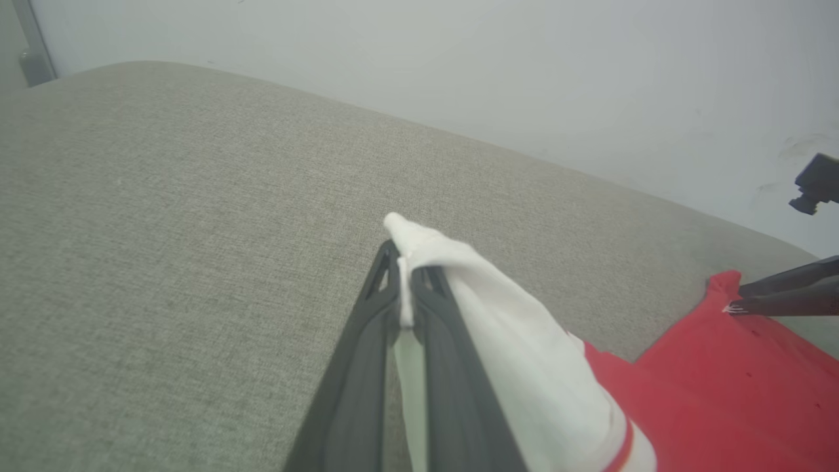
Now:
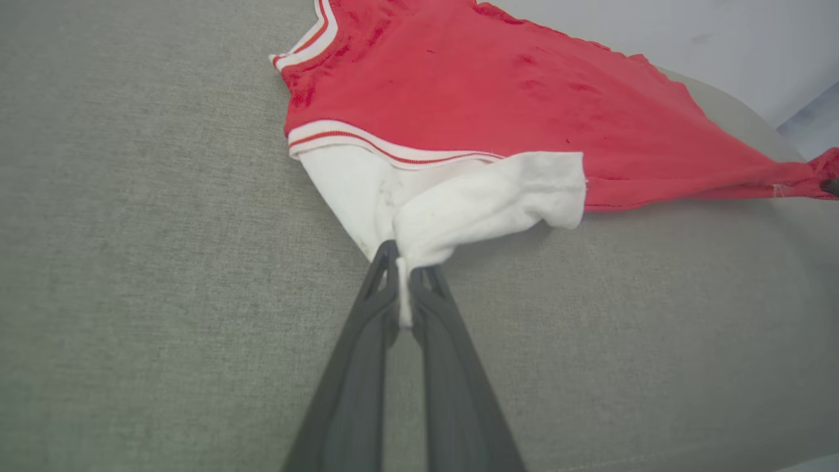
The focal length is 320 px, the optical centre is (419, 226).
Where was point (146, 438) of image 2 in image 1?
out of view
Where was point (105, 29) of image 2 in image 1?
[161, 182]
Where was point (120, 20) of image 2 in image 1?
[179, 172]
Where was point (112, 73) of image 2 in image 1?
[150, 244]
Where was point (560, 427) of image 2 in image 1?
out of view
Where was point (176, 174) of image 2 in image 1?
[180, 405]
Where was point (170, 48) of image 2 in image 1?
[220, 213]
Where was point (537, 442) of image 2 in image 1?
out of view
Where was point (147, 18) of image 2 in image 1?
[207, 172]
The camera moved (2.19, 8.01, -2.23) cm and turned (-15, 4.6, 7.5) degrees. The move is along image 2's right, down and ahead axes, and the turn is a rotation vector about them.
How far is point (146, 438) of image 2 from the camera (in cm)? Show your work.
Match in image 1: out of view, so can't triangulate
Depth ≈ 11.4 cm
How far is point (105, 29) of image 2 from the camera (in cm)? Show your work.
Match in image 1: (161, 182)
Lens distortion: too large to triangulate
Depth ≈ 20.7 cm
